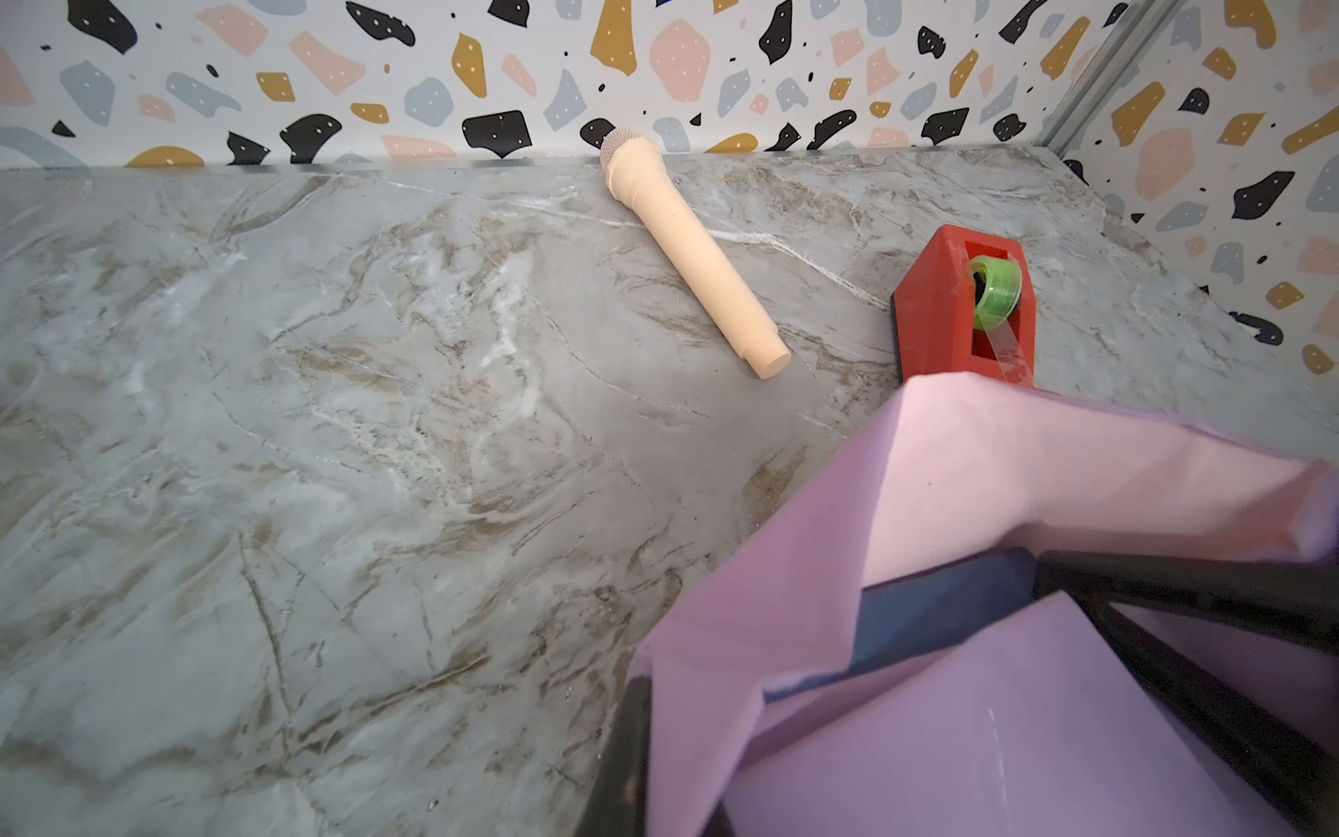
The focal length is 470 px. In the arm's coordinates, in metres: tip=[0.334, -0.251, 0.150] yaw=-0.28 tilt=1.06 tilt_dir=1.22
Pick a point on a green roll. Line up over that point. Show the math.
Green roll: pixel (997, 274)
Spot straight below the gripper: (613, 749)
Offset right in the image ≈ 0.217 m
Offset up in the image ≈ 0.229 m
Image right, in the arm's axes = (cos(yaw), sin(yaw)) = (cos(-0.28), sin(-0.28)) = (0.961, -0.276)
Image up, in the arm's axes = (-sin(yaw), cos(yaw)) = (0.276, 0.961)
Move = offset right × image right + offset up × image up = 0.217 × (0.961, -0.276) + 0.229 × (0.276, 0.961) = (0.272, 0.160) m
New position = tip + move = (0.334, -0.251) + (0.272, 0.160) = (0.606, -0.091) m
Distance to move = √(0.272² + 0.160²) = 0.316 m
Lined up before the move (within 0.02 m)? 0.316 ≥ 0.02, so no
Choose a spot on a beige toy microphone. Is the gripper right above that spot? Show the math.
Beige toy microphone: pixel (639, 184)
Spot straight below the gripper: (613, 749)
Offset right in the image ≈ -0.001 m
Offset up in the image ≈ 0.345 m
Image right, in the arm's axes = (cos(yaw), sin(yaw)) = (cos(-0.28), sin(-0.28)) = (0.961, -0.276)
Image up, in the arm's axes = (-sin(yaw), cos(yaw)) = (0.276, 0.961)
Move = offset right × image right + offset up × image up = -0.001 × (0.961, -0.276) + 0.345 × (0.276, 0.961) = (0.094, 0.332) m
New position = tip + move = (0.334, -0.251) + (0.094, 0.332) = (0.428, 0.081) m
Distance to move = √(0.094² + 0.332²) = 0.345 m
Lined up (within 0.02 m)? 0.345 ≥ 0.02, so no
